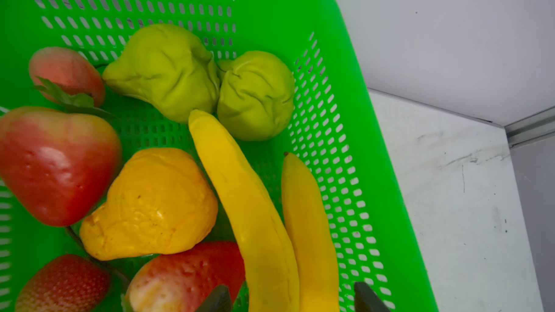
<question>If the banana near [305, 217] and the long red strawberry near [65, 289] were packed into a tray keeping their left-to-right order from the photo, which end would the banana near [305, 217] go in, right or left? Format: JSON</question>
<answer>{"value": "right"}</answer>
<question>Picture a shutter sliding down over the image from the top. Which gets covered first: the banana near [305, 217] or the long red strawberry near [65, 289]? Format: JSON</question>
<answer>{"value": "the banana"}</answer>
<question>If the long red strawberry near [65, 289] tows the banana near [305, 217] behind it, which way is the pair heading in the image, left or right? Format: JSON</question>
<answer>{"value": "left"}</answer>
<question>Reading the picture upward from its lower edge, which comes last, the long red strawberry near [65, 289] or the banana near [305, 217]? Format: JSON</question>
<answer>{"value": "the banana"}</answer>
